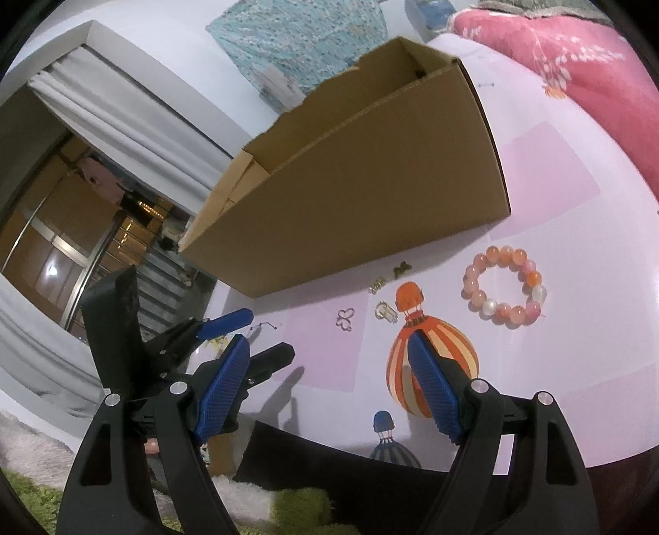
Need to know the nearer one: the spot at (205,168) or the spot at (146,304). spot at (205,168)
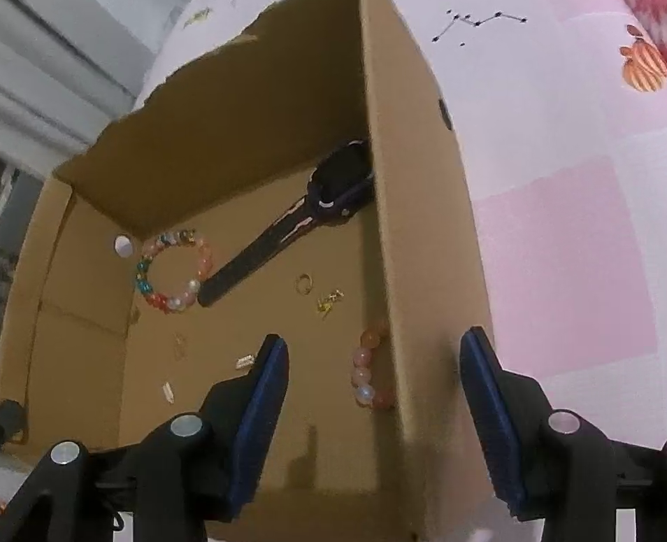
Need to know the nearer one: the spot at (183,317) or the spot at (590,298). spot at (590,298)
